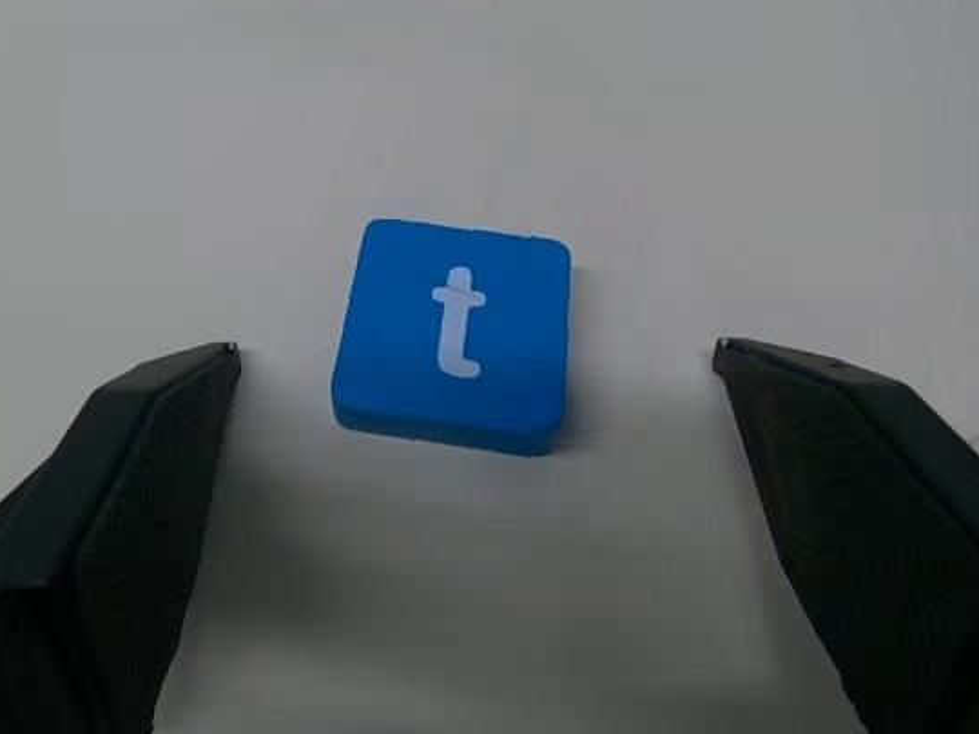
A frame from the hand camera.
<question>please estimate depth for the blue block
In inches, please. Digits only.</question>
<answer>3.7</answer>
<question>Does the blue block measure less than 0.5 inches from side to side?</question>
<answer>nope</answer>
